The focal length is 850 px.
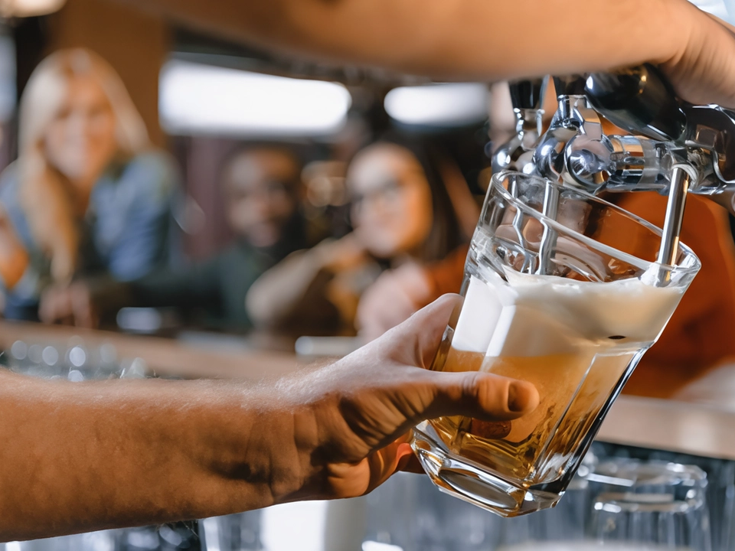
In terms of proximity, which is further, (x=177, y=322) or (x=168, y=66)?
(x=168, y=66)

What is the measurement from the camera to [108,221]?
11.2ft

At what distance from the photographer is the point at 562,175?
1.24 ft

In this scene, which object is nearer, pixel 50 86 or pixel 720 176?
pixel 720 176

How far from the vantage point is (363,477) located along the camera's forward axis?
0.46 meters

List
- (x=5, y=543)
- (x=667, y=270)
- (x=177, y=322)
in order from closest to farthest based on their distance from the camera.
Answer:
(x=667, y=270) < (x=5, y=543) < (x=177, y=322)

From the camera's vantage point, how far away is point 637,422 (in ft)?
2.52

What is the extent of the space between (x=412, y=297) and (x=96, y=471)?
3.82 ft

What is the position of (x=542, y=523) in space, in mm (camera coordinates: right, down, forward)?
(134, 190, 642)

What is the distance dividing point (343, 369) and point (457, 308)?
0.22 feet

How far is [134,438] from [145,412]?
0.02 m

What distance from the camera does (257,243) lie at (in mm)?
3250

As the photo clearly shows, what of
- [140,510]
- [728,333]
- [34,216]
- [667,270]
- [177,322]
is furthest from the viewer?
[34,216]

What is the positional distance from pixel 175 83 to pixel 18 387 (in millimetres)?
3911

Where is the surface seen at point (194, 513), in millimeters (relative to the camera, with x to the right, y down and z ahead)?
(-96, 133, 479)

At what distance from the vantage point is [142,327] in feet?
7.15

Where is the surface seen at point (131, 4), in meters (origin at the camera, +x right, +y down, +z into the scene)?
(-0.06, -0.07, 0.23)

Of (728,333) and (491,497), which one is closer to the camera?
(491,497)

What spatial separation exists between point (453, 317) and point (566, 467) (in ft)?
0.28

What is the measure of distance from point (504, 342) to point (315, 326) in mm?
2225

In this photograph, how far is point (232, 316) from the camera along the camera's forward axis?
3237 millimetres

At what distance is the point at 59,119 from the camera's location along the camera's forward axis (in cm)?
324

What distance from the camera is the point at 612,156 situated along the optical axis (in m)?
0.36
